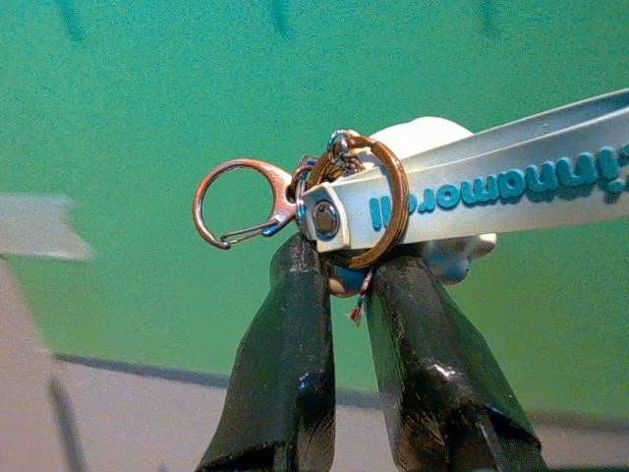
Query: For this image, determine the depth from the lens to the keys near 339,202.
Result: It's roughly 0.089 m from the lens.
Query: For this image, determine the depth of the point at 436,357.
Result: It's roughly 0.061 m from the lens.
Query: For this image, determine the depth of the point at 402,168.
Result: It's roughly 0.083 m from the lens.
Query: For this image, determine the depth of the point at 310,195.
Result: It's roughly 0.094 m from the lens.
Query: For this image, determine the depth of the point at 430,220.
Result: It's roughly 0.081 m from the lens.
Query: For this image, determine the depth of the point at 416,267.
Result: It's roughly 0.082 m from the lens.
